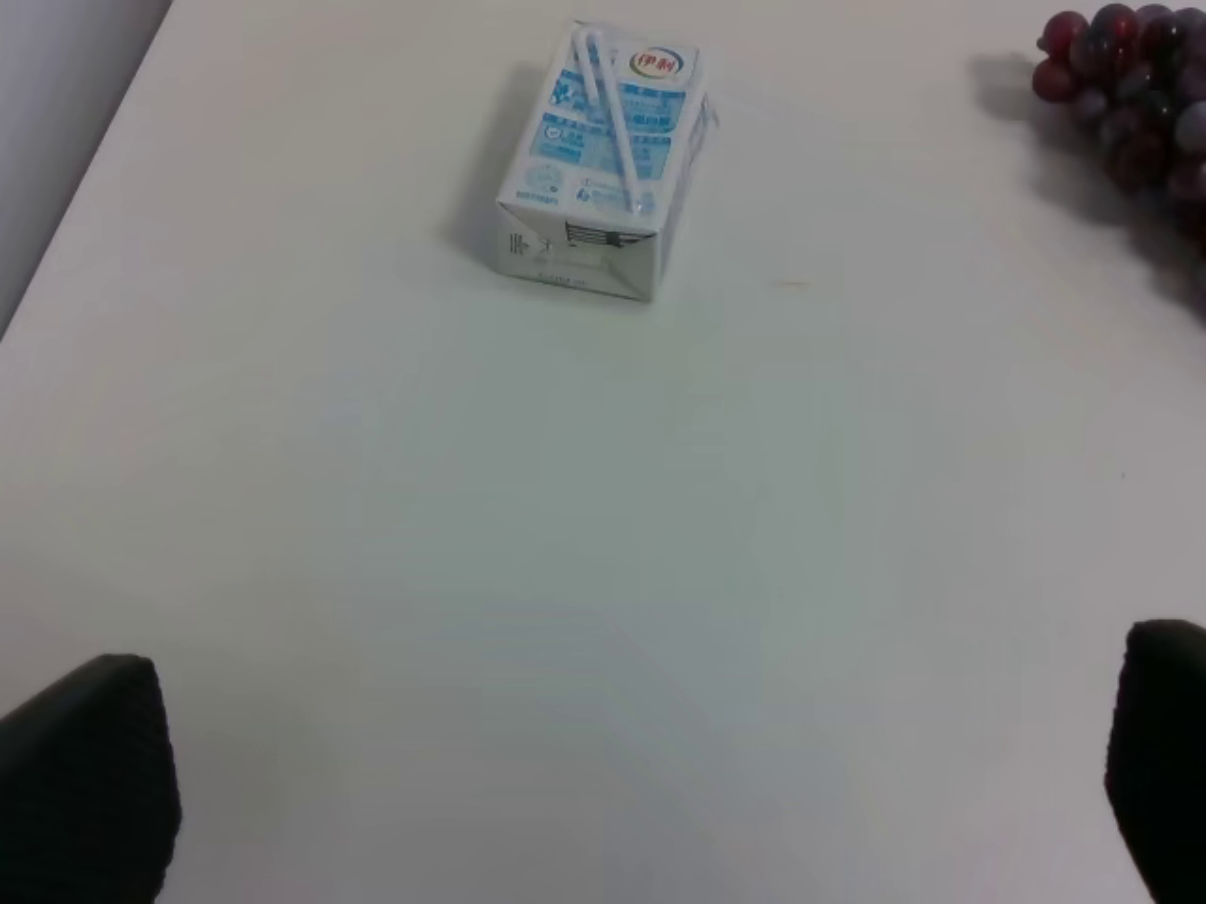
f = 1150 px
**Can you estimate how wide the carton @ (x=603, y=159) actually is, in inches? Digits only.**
2.6

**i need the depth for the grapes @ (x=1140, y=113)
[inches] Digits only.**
17.8

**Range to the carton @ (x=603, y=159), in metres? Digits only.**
0.434

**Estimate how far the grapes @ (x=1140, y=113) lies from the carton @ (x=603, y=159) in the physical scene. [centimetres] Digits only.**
21.0

